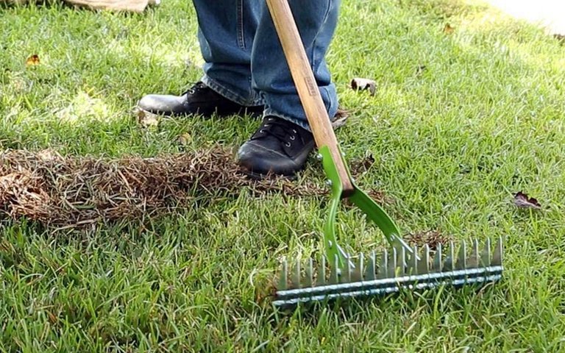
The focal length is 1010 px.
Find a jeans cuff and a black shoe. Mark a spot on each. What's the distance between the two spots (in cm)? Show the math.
Jeans cuff: pixel (230, 93), depth ≈ 214.9 cm
Black shoe: pixel (195, 103), depth ≈ 214.4 cm
Offset across the image ≈ 7.8 cm
Depth offset = 214.9 − 214.4 = 0.5 cm
Total distance = √(offset across the image² + depth offset²) = √(7.8² + 0.5²) = 7.8 cm
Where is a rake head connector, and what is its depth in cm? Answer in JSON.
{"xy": [390, 273], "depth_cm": 153.0}
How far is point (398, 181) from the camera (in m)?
1.914
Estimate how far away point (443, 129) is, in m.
2.147
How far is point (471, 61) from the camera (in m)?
2.640
